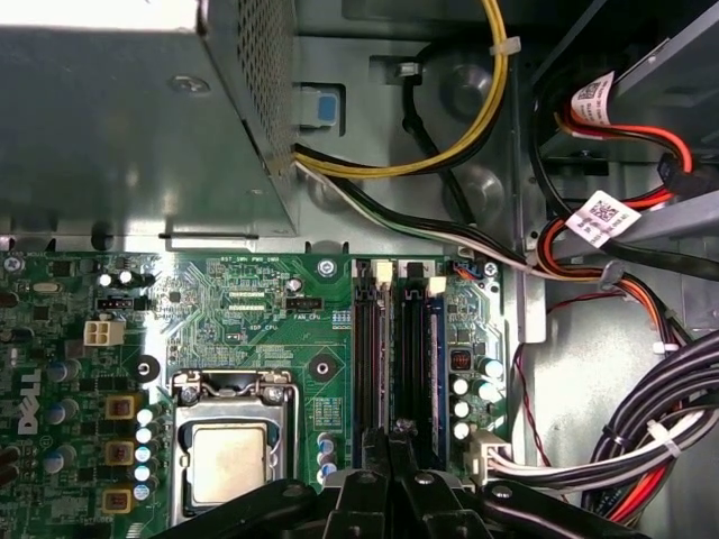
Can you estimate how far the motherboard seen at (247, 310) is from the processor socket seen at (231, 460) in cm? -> approx 6.2 cm
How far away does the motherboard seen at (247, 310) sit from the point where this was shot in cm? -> Roughly 19.2 cm.
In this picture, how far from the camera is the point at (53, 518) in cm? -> The depth is 18.0 cm.
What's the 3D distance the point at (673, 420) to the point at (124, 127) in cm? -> Looks like 17.7 cm.
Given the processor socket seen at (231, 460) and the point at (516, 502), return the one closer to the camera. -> The point at (516, 502) is in front.
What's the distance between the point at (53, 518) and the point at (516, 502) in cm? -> approx 18.7 cm
